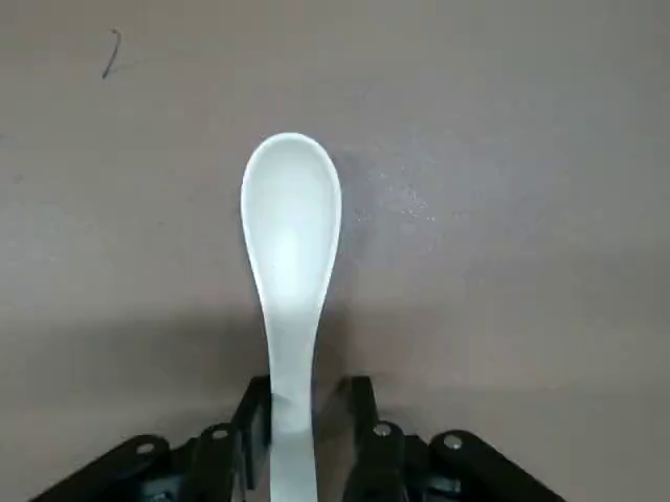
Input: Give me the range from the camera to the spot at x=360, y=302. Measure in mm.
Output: Approximately 158 millimeters.
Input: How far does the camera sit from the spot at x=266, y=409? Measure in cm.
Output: Close to 13.7 centimeters.
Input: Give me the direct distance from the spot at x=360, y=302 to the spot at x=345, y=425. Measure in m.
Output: Looks like 0.047 meters.
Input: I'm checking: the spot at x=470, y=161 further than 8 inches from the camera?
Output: no
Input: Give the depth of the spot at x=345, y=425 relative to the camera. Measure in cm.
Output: The camera is 15.5 centimeters from the spot at x=345, y=425.
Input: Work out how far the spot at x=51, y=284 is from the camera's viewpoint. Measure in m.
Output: Looks like 0.156 meters.
